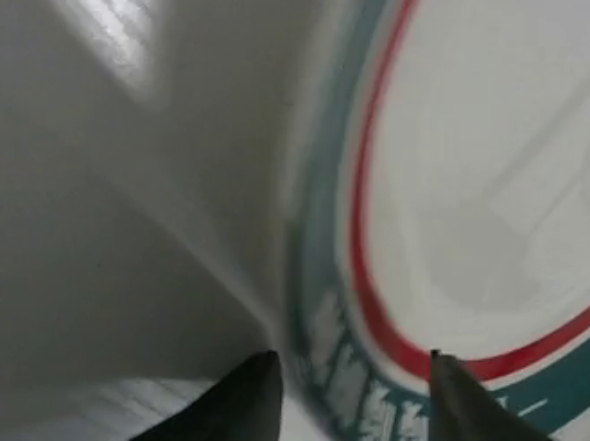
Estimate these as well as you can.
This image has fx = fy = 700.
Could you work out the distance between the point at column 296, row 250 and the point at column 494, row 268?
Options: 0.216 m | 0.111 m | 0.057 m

0.057 m

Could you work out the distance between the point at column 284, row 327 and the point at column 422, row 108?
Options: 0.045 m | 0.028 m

0.045 m

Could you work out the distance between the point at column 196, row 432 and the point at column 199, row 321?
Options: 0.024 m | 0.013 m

0.024 m

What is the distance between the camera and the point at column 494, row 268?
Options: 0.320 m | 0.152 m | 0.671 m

0.152 m

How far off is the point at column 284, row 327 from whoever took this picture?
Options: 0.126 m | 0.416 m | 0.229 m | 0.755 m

0.126 m

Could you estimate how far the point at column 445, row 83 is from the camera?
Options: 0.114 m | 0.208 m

0.114 m

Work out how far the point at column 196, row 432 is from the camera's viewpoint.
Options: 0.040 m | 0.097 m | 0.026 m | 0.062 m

0.097 m

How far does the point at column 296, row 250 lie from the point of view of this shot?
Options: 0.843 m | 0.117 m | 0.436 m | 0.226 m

0.117 m

